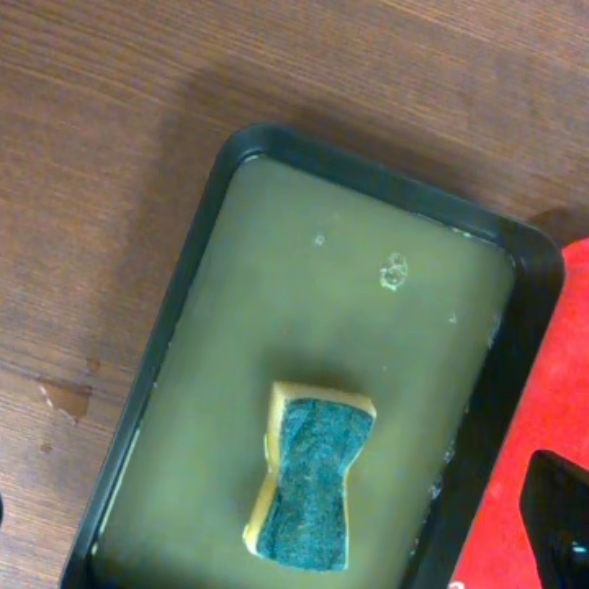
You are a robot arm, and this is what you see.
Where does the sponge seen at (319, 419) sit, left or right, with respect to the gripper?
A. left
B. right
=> B. right
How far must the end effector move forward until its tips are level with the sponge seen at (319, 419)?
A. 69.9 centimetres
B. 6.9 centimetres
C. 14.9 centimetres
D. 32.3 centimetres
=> C. 14.9 centimetres
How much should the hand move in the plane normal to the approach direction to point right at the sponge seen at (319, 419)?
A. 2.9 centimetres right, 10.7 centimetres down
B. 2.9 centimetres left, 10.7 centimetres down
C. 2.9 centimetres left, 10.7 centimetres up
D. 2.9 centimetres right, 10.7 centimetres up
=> A. 2.9 centimetres right, 10.7 centimetres down
